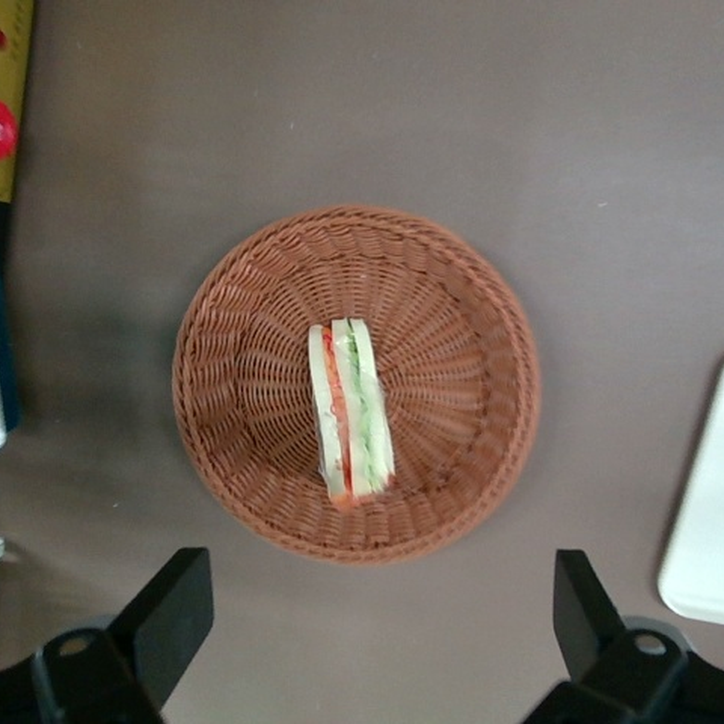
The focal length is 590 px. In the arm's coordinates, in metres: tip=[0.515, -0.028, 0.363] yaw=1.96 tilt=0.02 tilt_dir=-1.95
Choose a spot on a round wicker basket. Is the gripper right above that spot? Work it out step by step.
Round wicker basket: at (457, 287)
Going straight down, the gripper lands at: (419, 369)
Offset right in the image ≈ 0.032 m
Offset up in the image ≈ 0.070 m
Image right, in the arm's axes = (cos(yaw), sin(yaw)) = (cos(1.96), sin(1.96)) = (-0.379, 0.925)
Image up, in the arm's axes = (-sin(yaw), cos(yaw)) = (-0.925, -0.379)
Move = offset right × image right + offset up × image up = 0.032 × (-0.379, 0.925) + 0.070 × (-0.925, -0.379) = (-0.077, 0.003) m
New position = tip + move = (0.515, -0.028) + (-0.077, 0.003) = (0.438, -0.025) m
Length of the move = √((-0.077)² + 0.003²) = 0.077 m
Lined up (within 0.02 m)? 0.077 ≥ 0.02, so no
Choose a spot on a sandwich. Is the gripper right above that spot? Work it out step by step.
Sandwich: at (352, 411)
Going straight down, the gripper lands at: (419, 369)
Offset right in the image ≈ -0.050 m
Offset up in the image ≈ -0.021 m
Image right, in the arm's axes = (cos(yaw), sin(yaw)) = (cos(1.96), sin(1.96)) = (-0.379, 0.925)
Image up, in the arm's axes = (-sin(yaw), cos(yaw)) = (-0.925, -0.379)
Move = offset right × image right + offset up × image up = -0.050 × (-0.379, 0.925) + (-0.021) × (-0.925, -0.379) = (0.038, -0.038) m
New position = tip + move = (0.515, -0.028) + (0.038, -0.038) = (0.553, -0.066) m
Length of the move = √(0.038² + (-0.038)²) = 0.054 m
Lined up (within 0.02 m)? 0.054 ≥ 0.02, so no
